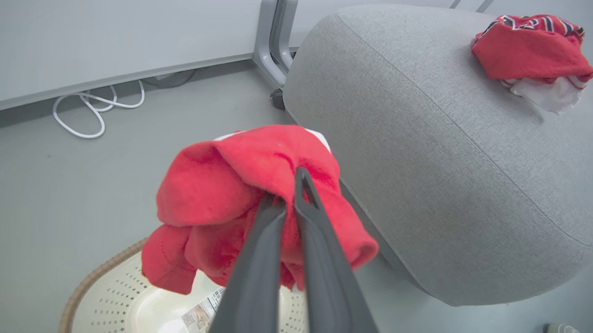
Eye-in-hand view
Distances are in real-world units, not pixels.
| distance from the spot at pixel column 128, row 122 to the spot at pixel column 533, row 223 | 756 mm |
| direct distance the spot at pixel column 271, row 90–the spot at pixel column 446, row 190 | 589 mm |
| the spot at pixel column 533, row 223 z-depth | 249 mm |
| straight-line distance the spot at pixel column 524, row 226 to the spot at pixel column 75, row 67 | 786 mm |
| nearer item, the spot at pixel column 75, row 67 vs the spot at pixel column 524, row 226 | The spot at pixel column 524, row 226 |
